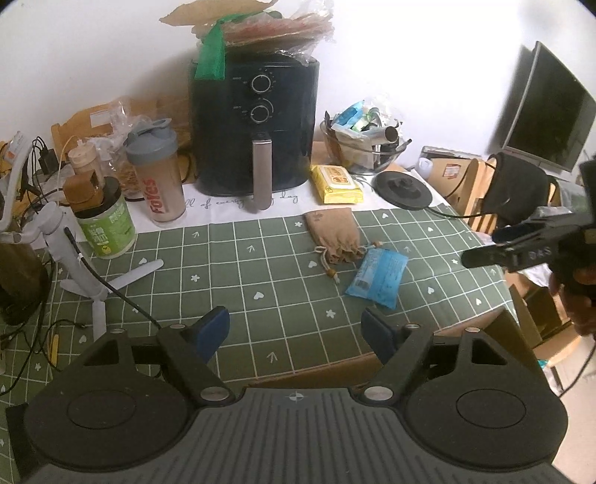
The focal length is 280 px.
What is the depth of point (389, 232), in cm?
53.4
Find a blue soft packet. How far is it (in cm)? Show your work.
Pixel: (376, 277)
Endpoints: (358, 268), (401, 282)
Size in the image = √((401 - 358)² + (282 - 268)²) = 45 px
Actual size ≈ 7.5 cm
Distance = focal length · actual size / size in the image = 280 · 7.5 / 45 = 46.7 cm
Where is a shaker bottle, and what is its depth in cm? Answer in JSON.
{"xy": [158, 172], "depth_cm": 40.0}
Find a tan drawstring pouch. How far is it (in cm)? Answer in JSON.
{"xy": [333, 236], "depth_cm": 48.0}
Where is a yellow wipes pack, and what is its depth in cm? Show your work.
Pixel: (337, 184)
Endpoints: (314, 184), (358, 184)
Size in the image = 358 - 314 = 44 px
Actual size ≈ 9.5 cm
Distance = focal length · actual size / size in the image = 280 · 9.5 / 44 = 60.5 cm
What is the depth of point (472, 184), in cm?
57.7
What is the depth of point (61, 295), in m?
0.35
